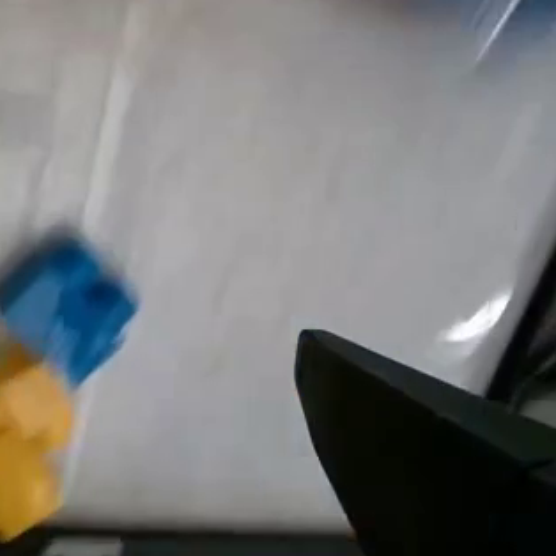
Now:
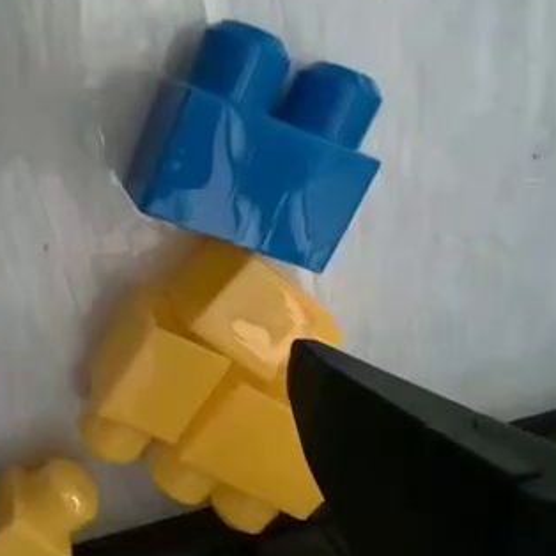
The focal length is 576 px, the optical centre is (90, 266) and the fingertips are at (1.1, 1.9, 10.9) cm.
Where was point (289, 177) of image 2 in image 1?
[81, 330]
